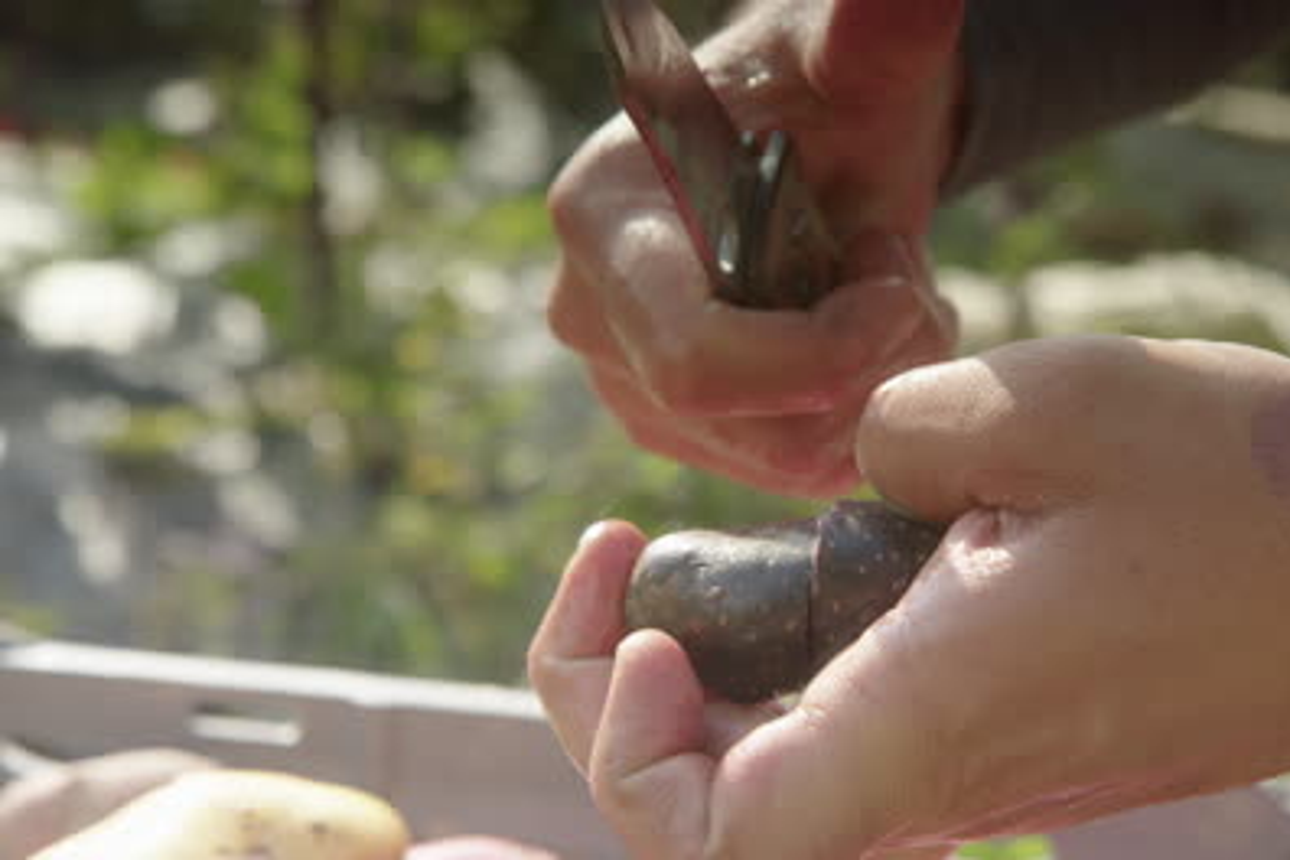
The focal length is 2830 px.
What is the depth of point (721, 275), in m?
0.546
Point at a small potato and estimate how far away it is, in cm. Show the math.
Pixel: (776, 594)
Edges: (630, 627), (936, 548)
Span in pixels = √((936 - 630)² + (627 - 548)²) = 316 px
Physical span ≈ 5.3 cm
Distance = focal length · physical span / span in pixels = 2830 · 5.3 / 316 = 47.5 cm
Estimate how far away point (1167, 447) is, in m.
0.427
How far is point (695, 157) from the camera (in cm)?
53.1
